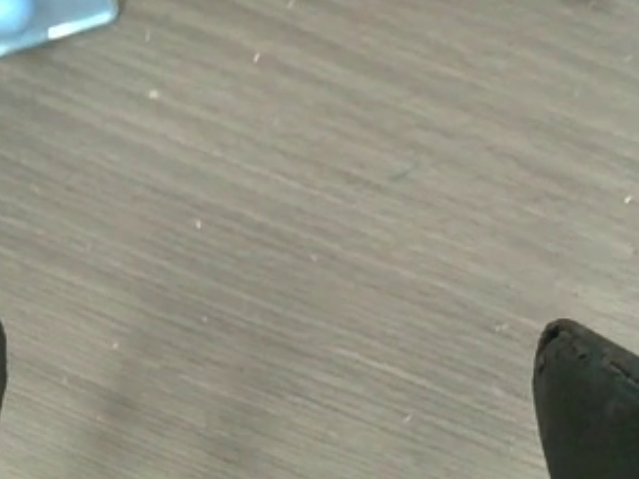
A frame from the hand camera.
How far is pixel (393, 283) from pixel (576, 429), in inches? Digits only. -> 8.1
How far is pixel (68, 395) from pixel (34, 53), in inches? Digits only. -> 5.1
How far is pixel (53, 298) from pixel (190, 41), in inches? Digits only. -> 4.4
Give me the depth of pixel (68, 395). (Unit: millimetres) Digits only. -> 316
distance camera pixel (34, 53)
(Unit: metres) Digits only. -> 0.344
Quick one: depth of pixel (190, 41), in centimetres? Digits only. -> 35.2
